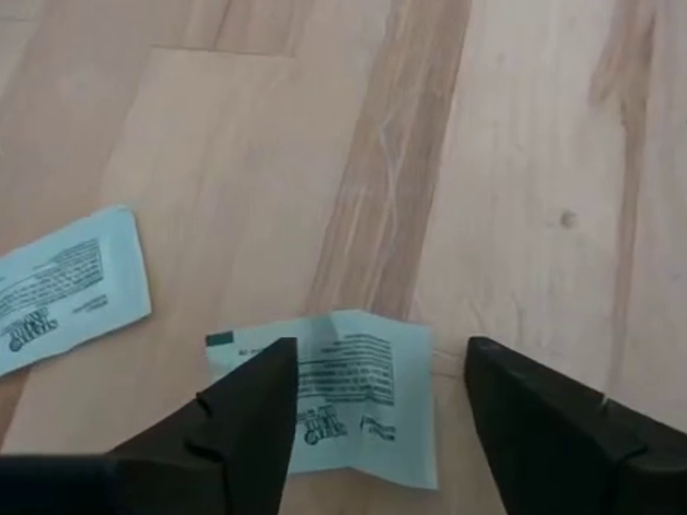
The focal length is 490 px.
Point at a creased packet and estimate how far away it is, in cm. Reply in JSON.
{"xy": [354, 387], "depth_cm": 11.2}
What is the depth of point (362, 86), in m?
0.135
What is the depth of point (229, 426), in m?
0.065
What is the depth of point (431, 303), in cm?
11.6
